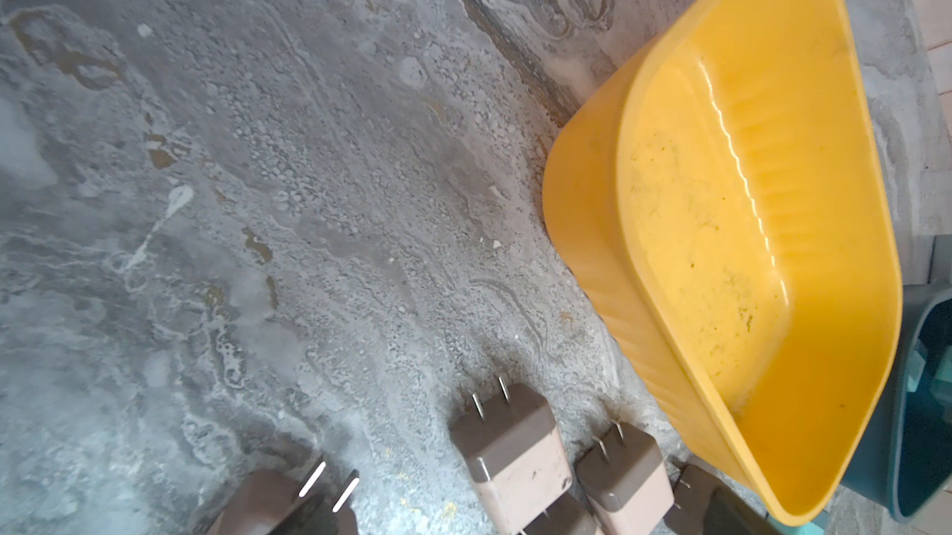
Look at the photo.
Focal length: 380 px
how far left right up down to get on the yellow tub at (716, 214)
Answer in centimetres.
Answer:
Adjust 12.3 cm right and 2.3 cm up.
Is the gripper going to be short of the yellow tub even after moving 20 cm in the direction it points? Answer yes or no.
Answer:
no
How far forward of the tool tip is the blue bin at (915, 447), along the tool axis? Answer in centimetres.
Answer:
18.3 cm along the approach axis.
Which way, and how far, should the hand shift sideways to be centered on the blue bin? Answer in centimetres.
Answer:
Estimate: 36.2 cm right.
